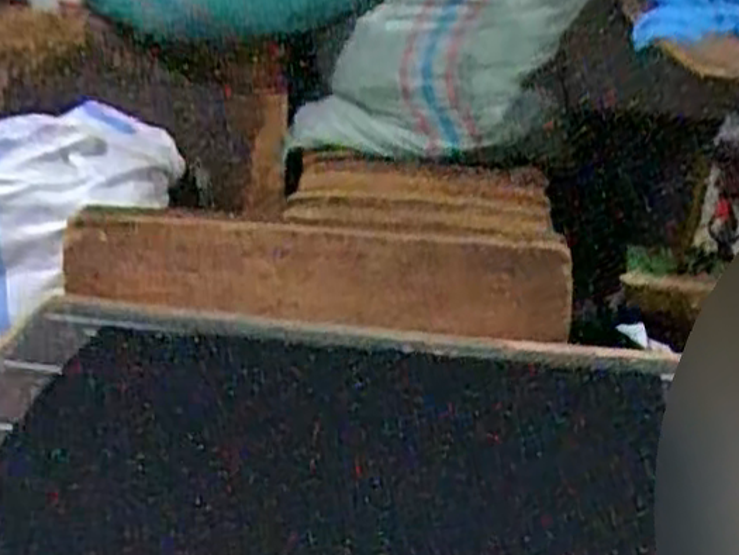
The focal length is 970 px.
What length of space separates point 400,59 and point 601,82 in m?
0.424

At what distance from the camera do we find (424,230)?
1648 millimetres

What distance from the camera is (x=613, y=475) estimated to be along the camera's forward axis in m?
1.094

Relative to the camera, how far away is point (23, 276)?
5.224 ft

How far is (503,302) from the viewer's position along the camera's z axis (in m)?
1.680

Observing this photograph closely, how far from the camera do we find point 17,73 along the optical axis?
1.889 meters

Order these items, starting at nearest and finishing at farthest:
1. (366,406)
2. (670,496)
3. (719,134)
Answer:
(366,406), (719,134), (670,496)

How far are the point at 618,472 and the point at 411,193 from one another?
75.5cm

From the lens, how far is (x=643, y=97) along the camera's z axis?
1.748m

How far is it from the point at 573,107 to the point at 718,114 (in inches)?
10.87

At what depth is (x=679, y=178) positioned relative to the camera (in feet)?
5.955

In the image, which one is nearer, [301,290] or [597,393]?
[597,393]

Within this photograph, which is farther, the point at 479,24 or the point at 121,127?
the point at 121,127

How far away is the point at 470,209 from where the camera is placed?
174.1 cm

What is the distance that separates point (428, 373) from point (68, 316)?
403mm

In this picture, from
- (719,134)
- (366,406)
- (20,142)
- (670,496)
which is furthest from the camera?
(670,496)

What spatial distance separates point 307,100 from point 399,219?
305 mm

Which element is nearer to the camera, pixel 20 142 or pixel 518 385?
pixel 518 385

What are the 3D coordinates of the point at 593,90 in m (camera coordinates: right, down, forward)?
(0.431, -0.360, 1.836)

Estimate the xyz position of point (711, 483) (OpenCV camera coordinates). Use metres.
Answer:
(0.700, 0.423, 1.935)

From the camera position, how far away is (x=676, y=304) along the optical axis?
6.475 feet

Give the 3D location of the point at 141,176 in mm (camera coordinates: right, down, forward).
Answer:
(-376, -166, 1626)

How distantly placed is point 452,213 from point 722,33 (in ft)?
1.865
